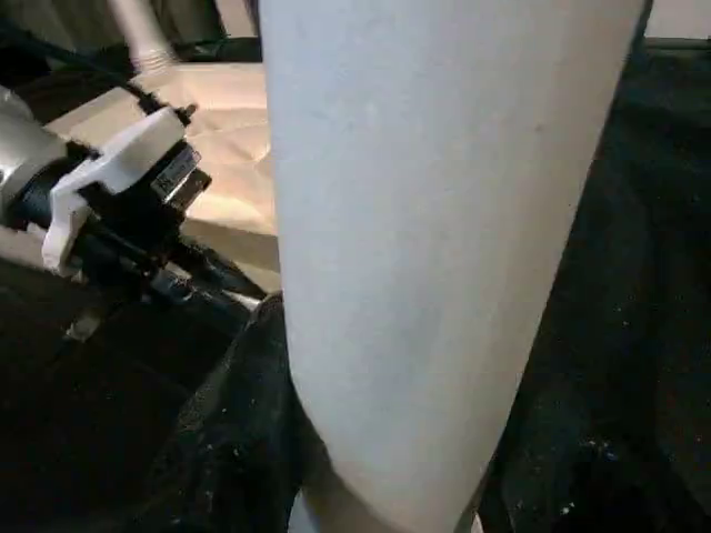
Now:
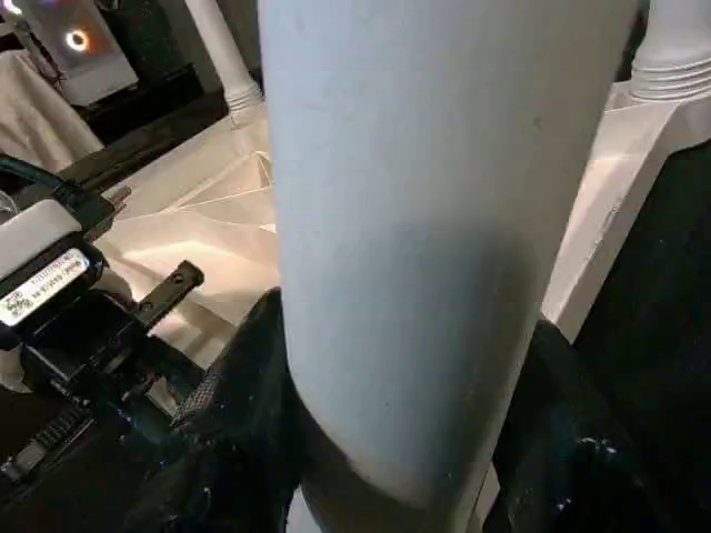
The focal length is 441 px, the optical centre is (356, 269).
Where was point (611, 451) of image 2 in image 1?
on the gripper
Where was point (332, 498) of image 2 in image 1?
on the gripper
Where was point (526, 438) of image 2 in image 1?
on the gripper
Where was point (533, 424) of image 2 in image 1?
on the gripper
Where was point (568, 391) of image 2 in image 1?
on the gripper
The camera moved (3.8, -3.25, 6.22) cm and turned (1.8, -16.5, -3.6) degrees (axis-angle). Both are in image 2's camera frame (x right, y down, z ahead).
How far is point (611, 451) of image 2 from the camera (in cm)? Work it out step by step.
Match in image 1: it moves with the camera, so can't triangulate
Depth by eye ≈ 5.6 cm
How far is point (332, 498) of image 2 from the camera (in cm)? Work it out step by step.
Match in image 1: it moves with the camera, so can't triangulate
Depth by eye ≈ 7.5 cm
